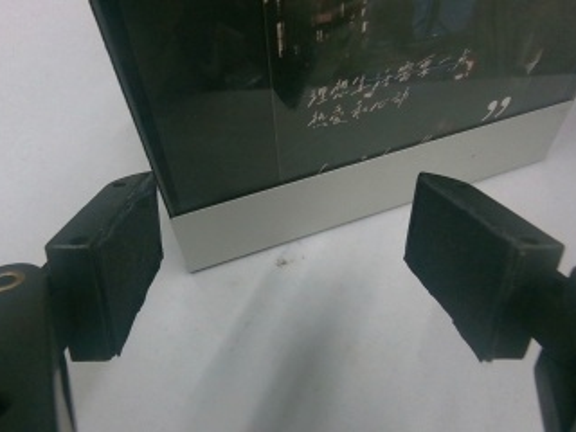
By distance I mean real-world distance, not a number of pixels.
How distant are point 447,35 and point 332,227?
0.076 m

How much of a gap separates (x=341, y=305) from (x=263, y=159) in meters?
0.059

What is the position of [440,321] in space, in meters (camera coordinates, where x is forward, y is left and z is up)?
(0.138, -0.052, -0.036)

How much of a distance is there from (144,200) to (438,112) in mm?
100

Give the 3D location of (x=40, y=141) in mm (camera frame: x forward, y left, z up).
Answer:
(177, 118, 36)

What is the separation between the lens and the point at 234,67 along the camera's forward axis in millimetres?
97

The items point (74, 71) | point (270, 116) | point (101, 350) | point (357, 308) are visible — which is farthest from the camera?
point (74, 71)

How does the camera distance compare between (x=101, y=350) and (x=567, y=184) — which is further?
(x=567, y=184)

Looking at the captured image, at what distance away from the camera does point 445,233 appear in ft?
0.301

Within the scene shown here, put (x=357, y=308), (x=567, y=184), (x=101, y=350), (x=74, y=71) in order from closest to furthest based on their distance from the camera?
(x=101, y=350) → (x=357, y=308) → (x=567, y=184) → (x=74, y=71)

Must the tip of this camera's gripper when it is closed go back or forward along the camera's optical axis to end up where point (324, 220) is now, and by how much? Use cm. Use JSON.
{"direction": "forward", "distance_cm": 4.4}

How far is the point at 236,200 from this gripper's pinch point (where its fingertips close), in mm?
24

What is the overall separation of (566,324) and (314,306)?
0.080 m

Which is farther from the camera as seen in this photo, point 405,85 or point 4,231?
point 4,231

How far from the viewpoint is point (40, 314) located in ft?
0.197

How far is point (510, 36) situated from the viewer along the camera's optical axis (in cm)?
12.5

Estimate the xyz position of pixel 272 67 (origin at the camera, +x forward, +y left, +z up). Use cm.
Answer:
(10.1, 0.4, 3.9)

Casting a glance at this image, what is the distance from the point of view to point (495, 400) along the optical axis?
125mm

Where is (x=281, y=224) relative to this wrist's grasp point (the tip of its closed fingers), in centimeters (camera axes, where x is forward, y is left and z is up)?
(3.6, 0.0, -0.8)

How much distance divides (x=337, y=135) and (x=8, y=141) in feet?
0.519

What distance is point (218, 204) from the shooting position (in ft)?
0.413

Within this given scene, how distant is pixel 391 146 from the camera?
0.454 ft

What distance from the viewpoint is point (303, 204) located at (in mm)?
141

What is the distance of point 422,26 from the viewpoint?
11.0cm

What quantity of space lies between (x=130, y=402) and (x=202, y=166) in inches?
3.08

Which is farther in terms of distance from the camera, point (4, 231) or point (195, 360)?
point (4, 231)

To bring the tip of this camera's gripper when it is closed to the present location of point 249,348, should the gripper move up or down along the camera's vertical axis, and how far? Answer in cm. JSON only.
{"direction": "down", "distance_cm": 4.9}
